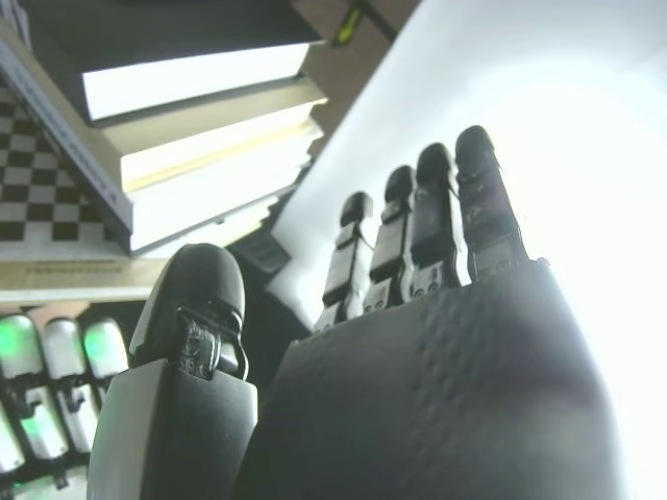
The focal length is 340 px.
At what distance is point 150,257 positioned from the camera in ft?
0.877
